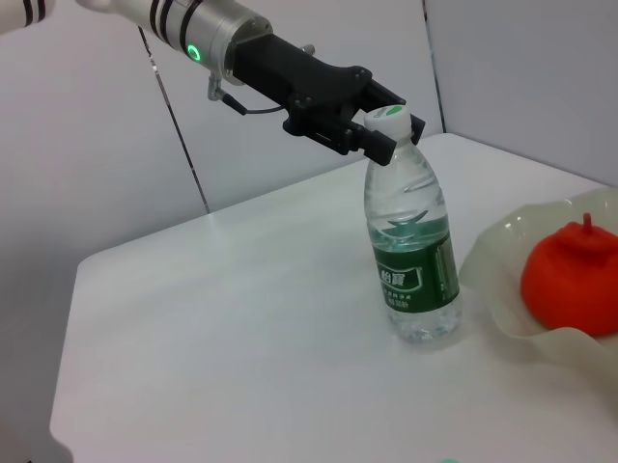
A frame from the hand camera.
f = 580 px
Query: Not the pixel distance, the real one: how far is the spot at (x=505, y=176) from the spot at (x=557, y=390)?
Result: Just about 39 cm.
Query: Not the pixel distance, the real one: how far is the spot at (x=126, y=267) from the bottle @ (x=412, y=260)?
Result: Just about 47 cm.
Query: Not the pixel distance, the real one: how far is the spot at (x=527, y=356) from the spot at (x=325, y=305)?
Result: Just about 20 cm.
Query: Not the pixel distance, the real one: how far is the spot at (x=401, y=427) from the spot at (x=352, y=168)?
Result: Just about 56 cm.
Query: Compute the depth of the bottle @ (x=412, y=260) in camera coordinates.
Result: The depth is 42 cm.
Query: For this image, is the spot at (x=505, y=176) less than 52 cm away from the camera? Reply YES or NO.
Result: NO
